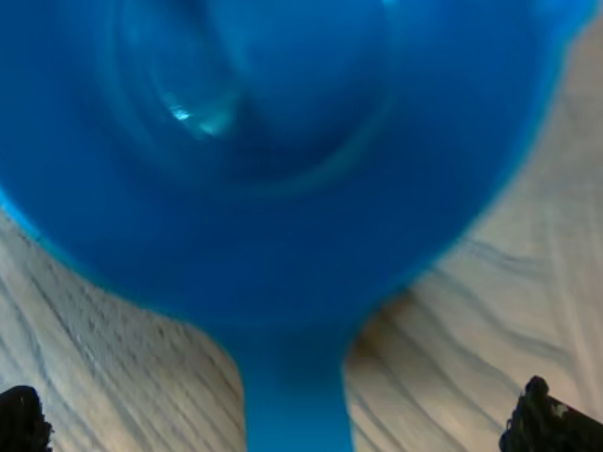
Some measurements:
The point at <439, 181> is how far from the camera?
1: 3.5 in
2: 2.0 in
1

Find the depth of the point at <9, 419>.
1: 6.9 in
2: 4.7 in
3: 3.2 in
3

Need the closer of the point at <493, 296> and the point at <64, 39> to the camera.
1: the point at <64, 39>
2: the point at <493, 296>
1

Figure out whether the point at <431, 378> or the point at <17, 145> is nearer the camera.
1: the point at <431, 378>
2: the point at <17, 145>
2

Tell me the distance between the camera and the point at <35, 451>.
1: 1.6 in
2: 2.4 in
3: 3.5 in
3

